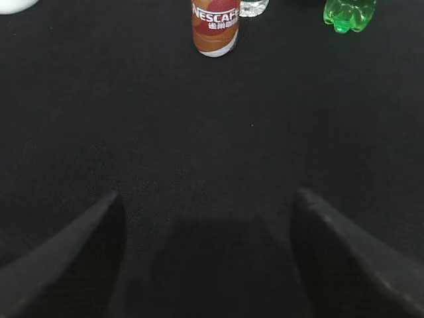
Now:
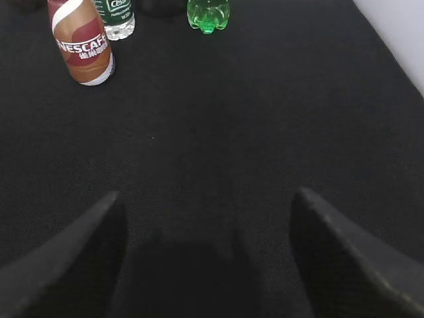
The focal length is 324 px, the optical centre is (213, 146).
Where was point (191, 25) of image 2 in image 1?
[325, 19]
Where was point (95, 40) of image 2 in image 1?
[228, 13]
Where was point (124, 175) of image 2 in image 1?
[212, 152]
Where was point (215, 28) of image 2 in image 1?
[350, 28]
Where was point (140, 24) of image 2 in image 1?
[272, 5]
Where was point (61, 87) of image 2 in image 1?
[181, 50]
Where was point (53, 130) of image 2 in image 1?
[162, 89]
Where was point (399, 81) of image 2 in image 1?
out of view
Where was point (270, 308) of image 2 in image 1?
out of view
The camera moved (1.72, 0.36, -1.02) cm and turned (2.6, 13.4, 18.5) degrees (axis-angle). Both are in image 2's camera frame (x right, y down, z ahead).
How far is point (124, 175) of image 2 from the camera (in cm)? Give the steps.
Match in image 1: (212, 152)
Lens distortion: small
Without the rotation = (212, 152) rotated by (-2.6, -13.4, -18.5) degrees = (140, 179)
Disparity in x = 140 - 124 = 16 px
Pixels from centre = 140 - 213 = -73 px
Depth = (focal length * move right - pixels from centre * move ahead) / disparity = (324 * 1.72 - (-73) * (-1.02)) / 16 = (557.28 - 74.46) / 16 = 482.82 / 16 = 30.2 cm
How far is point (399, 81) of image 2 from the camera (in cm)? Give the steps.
Match in image 1: out of view, so can't triangulate
Depth by eye: about 39.3 cm
